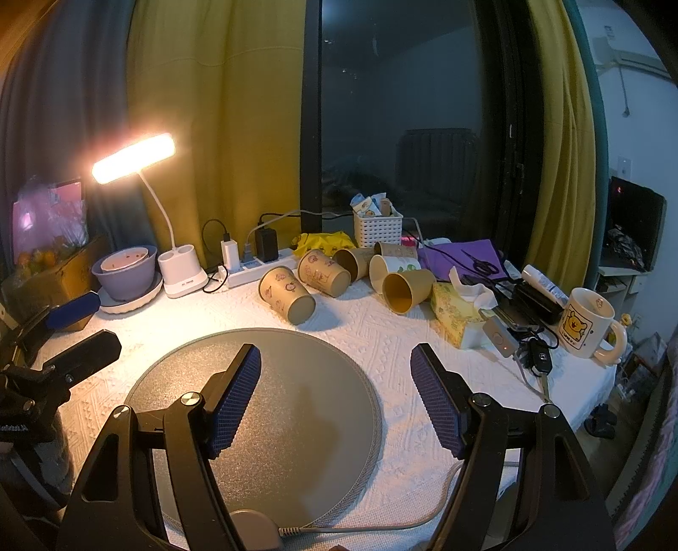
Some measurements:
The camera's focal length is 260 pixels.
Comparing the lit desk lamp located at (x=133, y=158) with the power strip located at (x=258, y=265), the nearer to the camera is the lit desk lamp.
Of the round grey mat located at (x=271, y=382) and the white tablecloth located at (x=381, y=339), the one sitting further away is the white tablecloth.
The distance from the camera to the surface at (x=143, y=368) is 29.0 centimeters.
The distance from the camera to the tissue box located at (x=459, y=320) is 33.5 centimeters.
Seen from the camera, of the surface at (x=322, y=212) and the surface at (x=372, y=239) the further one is the surface at (x=322, y=212).
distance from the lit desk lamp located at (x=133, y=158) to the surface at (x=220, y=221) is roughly 25.0 centimeters
